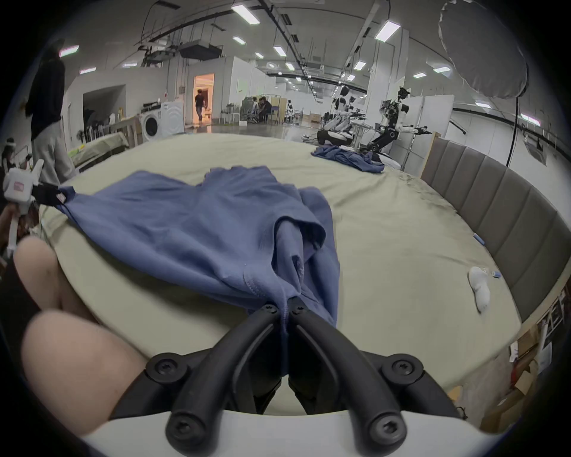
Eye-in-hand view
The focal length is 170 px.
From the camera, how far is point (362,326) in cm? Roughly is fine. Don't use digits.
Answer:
sixteen centimetres
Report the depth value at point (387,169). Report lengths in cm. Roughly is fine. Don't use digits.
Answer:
eighty-five centimetres
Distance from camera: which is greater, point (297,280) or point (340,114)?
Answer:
point (340,114)
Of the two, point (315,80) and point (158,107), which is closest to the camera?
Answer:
point (158,107)
